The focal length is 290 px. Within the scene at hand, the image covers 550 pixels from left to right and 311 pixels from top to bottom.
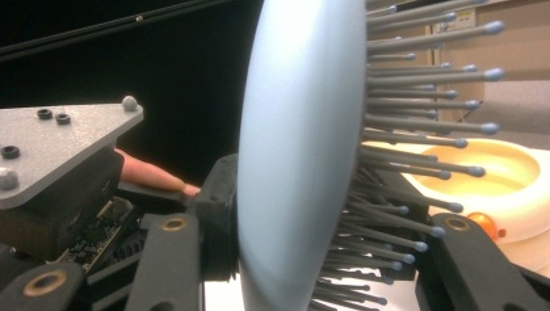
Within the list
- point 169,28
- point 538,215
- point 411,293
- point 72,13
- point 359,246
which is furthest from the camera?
point 169,28

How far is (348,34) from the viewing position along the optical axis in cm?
5.2

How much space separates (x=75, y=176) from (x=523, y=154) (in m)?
0.272

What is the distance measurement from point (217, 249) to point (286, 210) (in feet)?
0.092

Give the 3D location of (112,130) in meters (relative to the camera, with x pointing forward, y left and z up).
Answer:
(0.110, 0.063, 0.010)

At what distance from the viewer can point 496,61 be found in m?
1.308

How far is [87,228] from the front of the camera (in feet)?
0.412

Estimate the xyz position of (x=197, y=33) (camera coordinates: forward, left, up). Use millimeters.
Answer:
(1203, 328, 518)

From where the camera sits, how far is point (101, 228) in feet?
0.425

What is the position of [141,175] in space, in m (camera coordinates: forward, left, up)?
(0.154, 0.073, -0.011)

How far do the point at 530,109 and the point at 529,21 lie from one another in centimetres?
51.2

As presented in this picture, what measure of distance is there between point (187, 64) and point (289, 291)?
1.259 meters

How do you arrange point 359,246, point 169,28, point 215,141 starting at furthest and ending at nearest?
1. point 215,141
2. point 169,28
3. point 359,246

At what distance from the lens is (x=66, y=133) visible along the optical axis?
0.104 meters

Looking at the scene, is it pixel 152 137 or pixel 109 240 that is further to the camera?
pixel 152 137

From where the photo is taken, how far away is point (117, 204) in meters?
0.139

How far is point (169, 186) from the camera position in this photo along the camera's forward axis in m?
0.161

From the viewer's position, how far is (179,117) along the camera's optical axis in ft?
3.943

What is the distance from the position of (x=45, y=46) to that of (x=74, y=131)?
1.107 metres

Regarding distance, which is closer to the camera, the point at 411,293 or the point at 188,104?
the point at 411,293

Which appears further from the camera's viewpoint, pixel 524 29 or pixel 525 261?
pixel 524 29

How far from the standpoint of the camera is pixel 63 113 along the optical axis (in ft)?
0.357

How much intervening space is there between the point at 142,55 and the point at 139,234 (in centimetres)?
112.6
